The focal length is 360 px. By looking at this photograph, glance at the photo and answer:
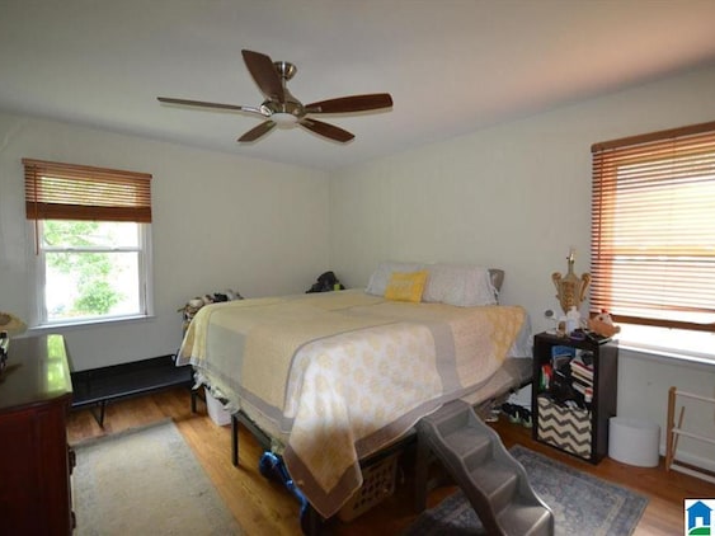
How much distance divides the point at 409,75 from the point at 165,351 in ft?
10.6

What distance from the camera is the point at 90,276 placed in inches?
130

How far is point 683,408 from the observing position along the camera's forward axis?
214 centimetres

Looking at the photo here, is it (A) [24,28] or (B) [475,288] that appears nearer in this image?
(A) [24,28]

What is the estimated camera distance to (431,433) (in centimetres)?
186

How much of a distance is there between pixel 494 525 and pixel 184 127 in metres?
3.48

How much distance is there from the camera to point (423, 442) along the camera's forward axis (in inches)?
74.5

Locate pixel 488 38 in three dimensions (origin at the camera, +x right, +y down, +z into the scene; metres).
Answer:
(0.66, -1.15, 1.79)

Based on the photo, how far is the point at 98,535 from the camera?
5.90 ft

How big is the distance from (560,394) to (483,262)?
4.05 feet

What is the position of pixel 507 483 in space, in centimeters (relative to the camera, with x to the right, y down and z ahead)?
(72, 103, 170)

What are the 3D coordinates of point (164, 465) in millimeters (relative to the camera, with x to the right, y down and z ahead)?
(-1211, 1247, 2349)

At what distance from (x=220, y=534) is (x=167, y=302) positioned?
2.37m

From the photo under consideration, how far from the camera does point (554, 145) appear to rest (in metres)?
2.70

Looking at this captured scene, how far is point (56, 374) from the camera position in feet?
4.93

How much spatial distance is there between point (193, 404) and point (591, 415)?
297 cm

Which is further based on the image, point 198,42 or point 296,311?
point 296,311

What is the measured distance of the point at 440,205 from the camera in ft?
11.5

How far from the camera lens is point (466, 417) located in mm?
2061

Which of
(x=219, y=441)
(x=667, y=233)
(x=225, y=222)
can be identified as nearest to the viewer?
(x=667, y=233)

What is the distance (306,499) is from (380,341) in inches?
31.0

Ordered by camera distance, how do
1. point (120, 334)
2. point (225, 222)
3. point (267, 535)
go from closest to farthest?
point (267, 535) < point (120, 334) < point (225, 222)
